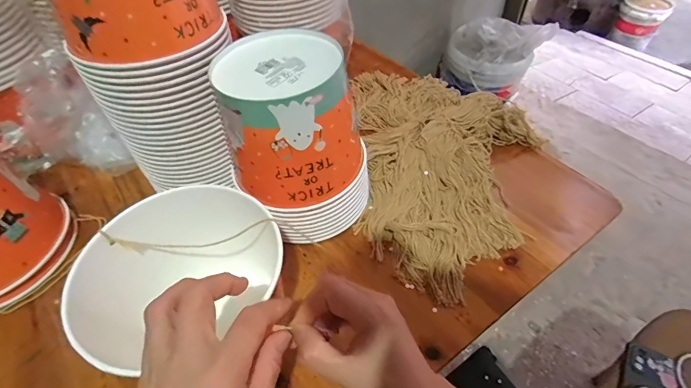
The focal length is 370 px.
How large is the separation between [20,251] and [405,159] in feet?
1.535

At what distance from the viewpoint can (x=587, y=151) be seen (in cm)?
147.3

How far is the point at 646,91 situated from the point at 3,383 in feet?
8.718

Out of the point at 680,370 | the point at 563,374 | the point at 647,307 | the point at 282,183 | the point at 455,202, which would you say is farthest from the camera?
the point at 647,307

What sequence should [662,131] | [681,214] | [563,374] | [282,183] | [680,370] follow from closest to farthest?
1. [282,183]
2. [680,370]
3. [563,374]
4. [681,214]
5. [662,131]

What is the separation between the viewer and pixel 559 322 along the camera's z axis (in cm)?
105.5

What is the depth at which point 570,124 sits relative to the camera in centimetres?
156.5

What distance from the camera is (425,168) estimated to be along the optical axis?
18.82 inches

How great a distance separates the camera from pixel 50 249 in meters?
0.443

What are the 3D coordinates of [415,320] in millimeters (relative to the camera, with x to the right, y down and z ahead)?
(74, 134, 387)

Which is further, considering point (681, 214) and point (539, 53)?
point (539, 53)

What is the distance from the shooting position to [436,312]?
0.390m

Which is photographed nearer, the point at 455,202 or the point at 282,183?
the point at 282,183

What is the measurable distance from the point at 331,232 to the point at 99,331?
0.252 meters

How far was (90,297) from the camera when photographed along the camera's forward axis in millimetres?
287

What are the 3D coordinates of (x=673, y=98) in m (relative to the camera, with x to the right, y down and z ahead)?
(1.738, -0.505, 1.938)

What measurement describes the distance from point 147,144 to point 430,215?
34.7cm

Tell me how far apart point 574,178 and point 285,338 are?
0.451 metres

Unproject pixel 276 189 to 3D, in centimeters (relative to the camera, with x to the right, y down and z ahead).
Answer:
(-7.3, -0.5, 38.7)

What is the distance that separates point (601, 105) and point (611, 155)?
49.3 cm

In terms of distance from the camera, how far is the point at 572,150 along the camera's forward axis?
1.491 metres

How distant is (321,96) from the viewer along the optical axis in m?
0.331

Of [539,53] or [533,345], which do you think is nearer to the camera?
[533,345]
